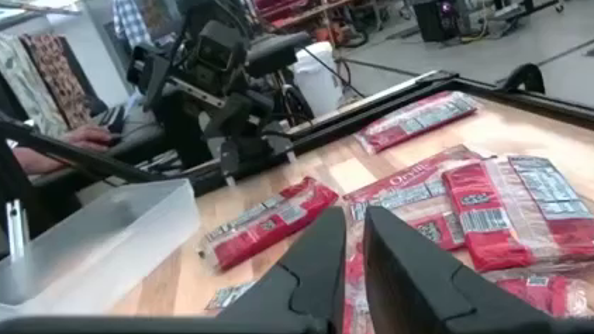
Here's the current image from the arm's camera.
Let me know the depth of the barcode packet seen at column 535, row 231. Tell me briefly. About 33.6 centimetres from the camera.
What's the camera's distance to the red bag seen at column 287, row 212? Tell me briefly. Looks like 52.6 centimetres.
